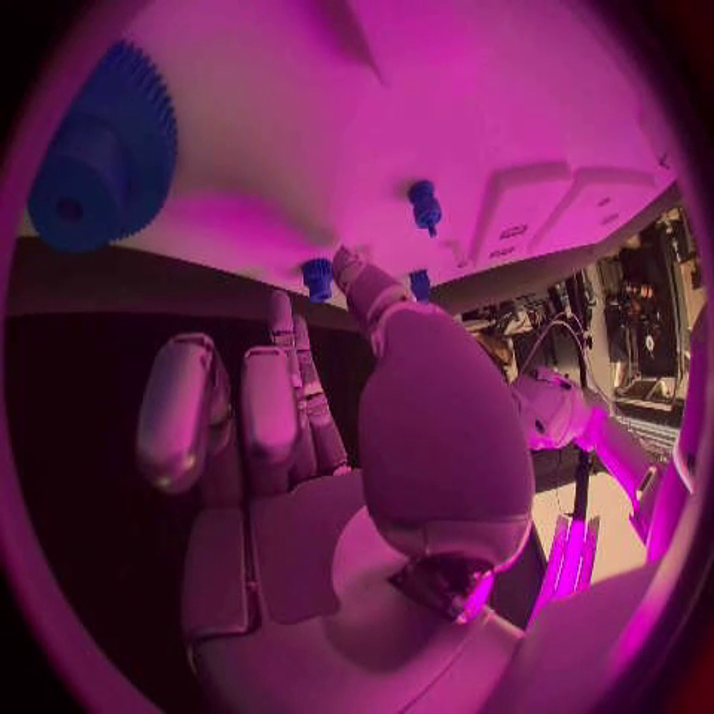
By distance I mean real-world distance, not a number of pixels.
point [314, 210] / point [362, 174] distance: 3 centimeters.
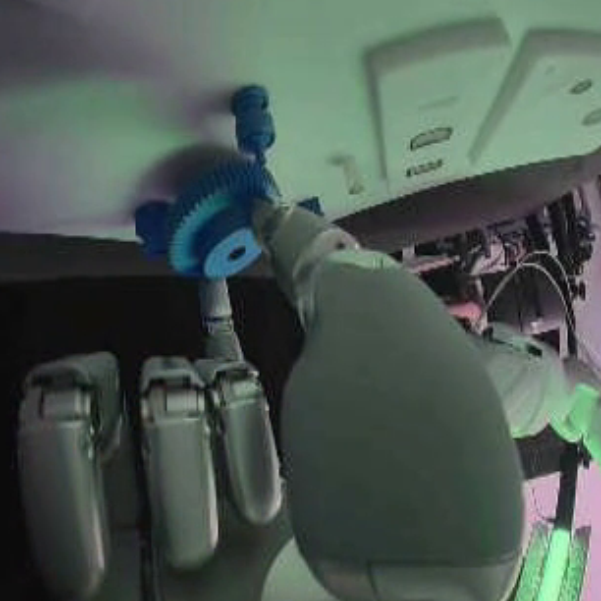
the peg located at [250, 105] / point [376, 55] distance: 4 centimeters.
